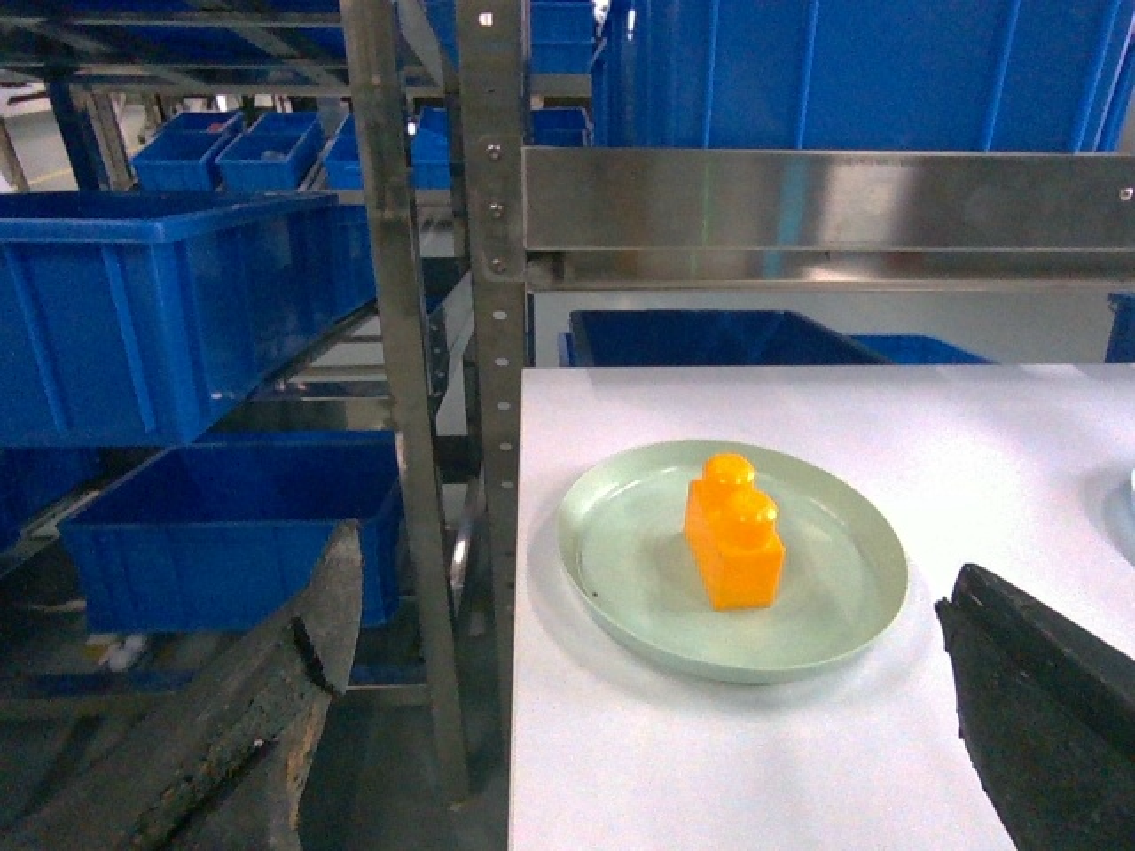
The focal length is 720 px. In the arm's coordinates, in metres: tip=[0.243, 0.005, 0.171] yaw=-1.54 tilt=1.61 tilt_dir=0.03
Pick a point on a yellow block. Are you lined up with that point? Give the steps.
Yellow block: at (736, 534)
Spot straight below the gripper: below the image
Gap right in the image ≈ 0.065 m
Gap up in the image ≈ 0.196 m
Image right, in the arm's axes = (cos(yaw), sin(yaw)) = (cos(-1.54), sin(-1.54)) = (0.031, -1.000)
Image up, in the arm's axes = (-sin(yaw), cos(yaw)) = (1.000, 0.031)
Move = gap right × image right + gap up × image up = 0.065 × (0.031, -1.000) + 0.196 × (1.000, 0.031) = (0.198, -0.059) m
Target = tip + move = (0.243, 0.005) + (0.198, -0.059) = (0.441, -0.054) m
Length of the move = √(0.198² + (-0.059)²) = 0.207 m
Lined up (within 0.02 m)? 0.207 ≥ 0.02, so no
